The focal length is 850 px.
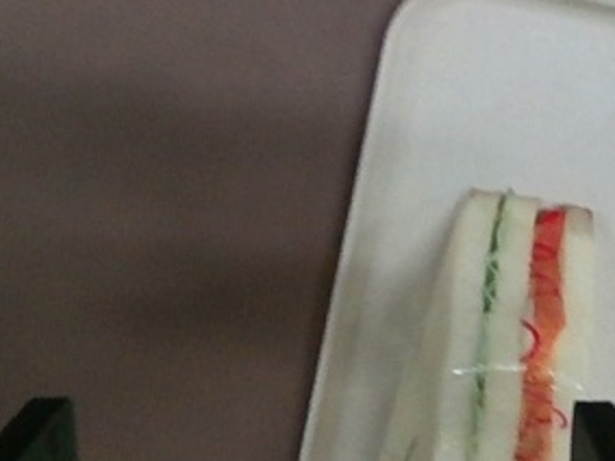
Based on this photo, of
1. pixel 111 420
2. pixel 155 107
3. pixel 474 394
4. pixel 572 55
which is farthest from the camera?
pixel 111 420

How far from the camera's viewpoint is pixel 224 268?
33.8 centimetres

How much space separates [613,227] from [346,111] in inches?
4.43

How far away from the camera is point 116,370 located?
1.152ft

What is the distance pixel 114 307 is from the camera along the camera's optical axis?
0.346 m

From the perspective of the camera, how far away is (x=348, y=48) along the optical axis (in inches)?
12.48

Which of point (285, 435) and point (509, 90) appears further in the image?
point (285, 435)

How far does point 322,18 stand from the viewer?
31.6cm

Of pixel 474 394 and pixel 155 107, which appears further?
pixel 155 107

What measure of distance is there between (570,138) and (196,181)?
0.145 meters

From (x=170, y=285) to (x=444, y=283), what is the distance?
10.8 cm

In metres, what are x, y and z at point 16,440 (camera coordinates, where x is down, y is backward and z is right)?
(0.032, -0.139, -0.045)

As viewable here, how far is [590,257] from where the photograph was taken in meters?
0.305

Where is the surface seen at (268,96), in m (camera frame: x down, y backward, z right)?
(-0.052, -0.324, -0.015)

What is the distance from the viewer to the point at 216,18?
32.0 centimetres

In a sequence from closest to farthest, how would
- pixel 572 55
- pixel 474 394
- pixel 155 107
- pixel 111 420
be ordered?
1. pixel 474 394
2. pixel 572 55
3. pixel 155 107
4. pixel 111 420

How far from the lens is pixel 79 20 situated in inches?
12.83

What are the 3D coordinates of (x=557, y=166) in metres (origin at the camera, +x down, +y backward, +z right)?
(-0.025, -0.315, 0.096)

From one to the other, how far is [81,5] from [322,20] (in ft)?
0.304

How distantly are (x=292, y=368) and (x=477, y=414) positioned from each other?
0.096 m

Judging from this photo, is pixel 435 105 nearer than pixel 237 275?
Yes

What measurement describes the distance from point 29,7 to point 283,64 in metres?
0.100

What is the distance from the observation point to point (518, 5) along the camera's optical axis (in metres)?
0.304
